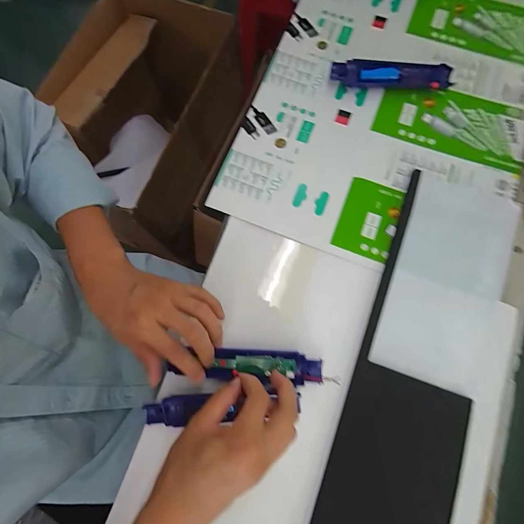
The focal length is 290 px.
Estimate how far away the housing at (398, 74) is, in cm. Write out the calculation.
Endpoints: (330, 72), (449, 78)
True span ≈ 16.8 cm
Span in pixels = √((449 − 330)² + (78 − 72)²) = 119 px
Distance = focal length × true span / span in pixels = 290 × 16.8 / 119 = 40.9 cm
